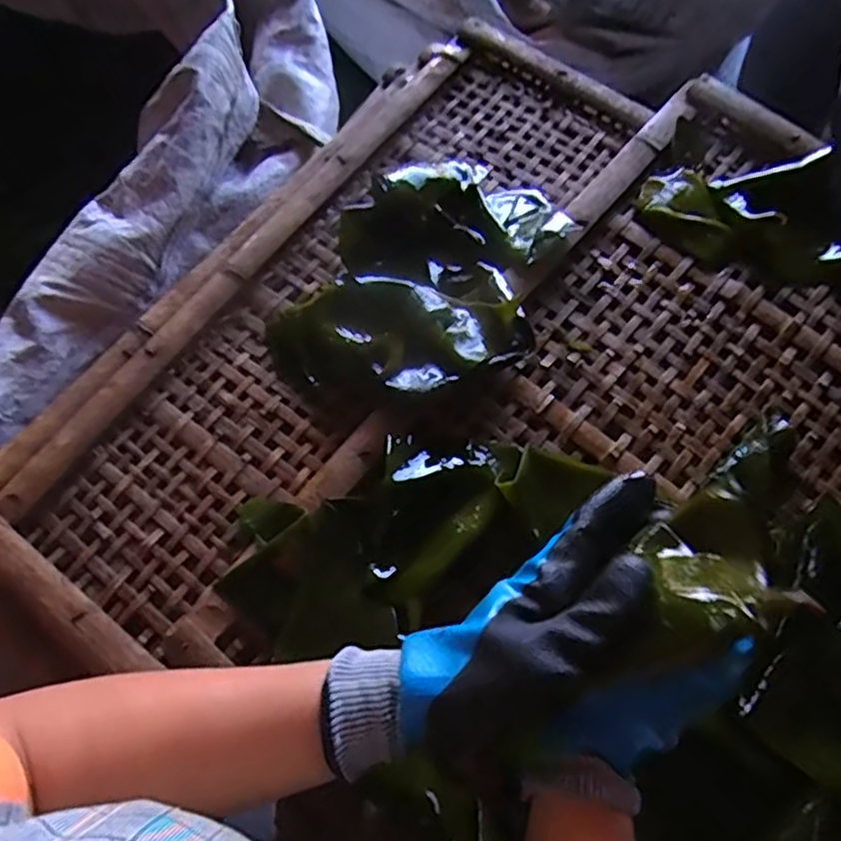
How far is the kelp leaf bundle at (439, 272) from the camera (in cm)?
65.2
